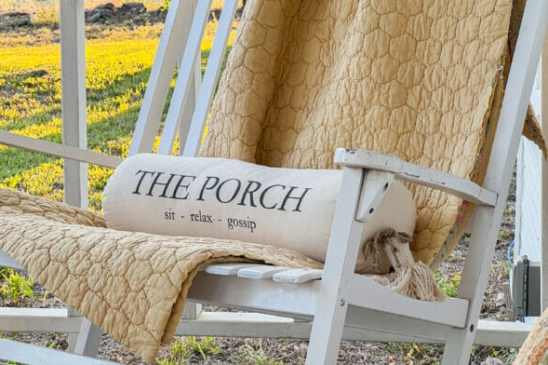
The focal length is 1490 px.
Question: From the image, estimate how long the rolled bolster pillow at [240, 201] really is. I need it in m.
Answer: 0.55 m

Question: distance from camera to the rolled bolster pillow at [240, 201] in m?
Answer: 2.60 m

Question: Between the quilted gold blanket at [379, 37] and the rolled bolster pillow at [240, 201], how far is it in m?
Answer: 0.44 m

